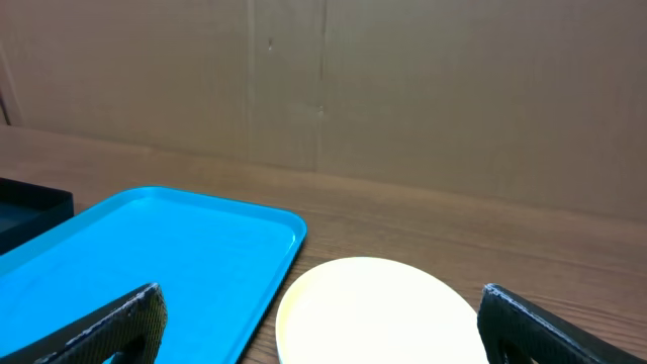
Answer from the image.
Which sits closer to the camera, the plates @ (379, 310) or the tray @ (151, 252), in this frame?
the plates

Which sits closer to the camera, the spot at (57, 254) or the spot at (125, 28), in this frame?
the spot at (57, 254)

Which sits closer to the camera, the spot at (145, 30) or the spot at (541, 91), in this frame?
the spot at (541, 91)

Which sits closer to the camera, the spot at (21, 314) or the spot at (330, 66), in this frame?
the spot at (21, 314)

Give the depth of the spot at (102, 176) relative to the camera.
57.9 cm

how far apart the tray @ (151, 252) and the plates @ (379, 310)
27.4 cm

